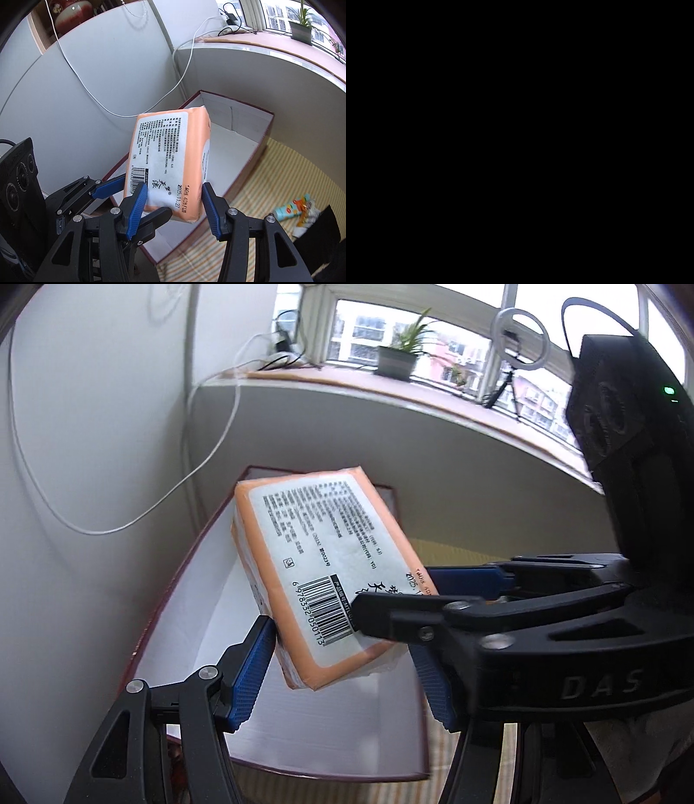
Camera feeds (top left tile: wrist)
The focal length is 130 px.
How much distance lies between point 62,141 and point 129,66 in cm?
26.8

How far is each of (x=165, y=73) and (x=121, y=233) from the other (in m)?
0.411

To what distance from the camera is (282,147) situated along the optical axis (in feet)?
0.787

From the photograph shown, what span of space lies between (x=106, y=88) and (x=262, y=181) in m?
0.419

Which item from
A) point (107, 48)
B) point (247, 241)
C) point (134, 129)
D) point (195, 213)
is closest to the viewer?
point (247, 241)

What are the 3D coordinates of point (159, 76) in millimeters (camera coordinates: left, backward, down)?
(39, -358, -222)

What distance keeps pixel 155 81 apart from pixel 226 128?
24.4 centimetres

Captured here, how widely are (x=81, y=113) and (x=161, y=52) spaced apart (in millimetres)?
282

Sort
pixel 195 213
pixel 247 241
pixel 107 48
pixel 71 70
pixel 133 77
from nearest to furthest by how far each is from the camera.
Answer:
pixel 247 241, pixel 195 213, pixel 71 70, pixel 107 48, pixel 133 77

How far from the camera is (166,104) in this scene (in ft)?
1.403

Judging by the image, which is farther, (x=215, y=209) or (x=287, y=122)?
(x=287, y=122)

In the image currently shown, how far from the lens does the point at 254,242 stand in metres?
0.159

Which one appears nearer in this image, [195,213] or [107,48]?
[195,213]

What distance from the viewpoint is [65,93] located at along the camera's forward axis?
22.4 centimetres

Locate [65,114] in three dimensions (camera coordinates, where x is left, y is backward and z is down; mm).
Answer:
(273, -248, -91)

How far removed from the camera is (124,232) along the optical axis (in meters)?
0.064

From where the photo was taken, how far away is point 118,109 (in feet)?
1.105

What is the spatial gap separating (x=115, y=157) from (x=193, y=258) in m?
0.363

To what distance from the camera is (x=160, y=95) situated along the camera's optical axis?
1.299ft

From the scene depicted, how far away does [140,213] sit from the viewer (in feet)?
0.296

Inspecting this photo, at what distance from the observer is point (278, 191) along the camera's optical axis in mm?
192

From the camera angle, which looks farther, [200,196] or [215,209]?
[200,196]

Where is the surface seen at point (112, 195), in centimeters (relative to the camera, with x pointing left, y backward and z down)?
(10.7, -21.1, 7.9)
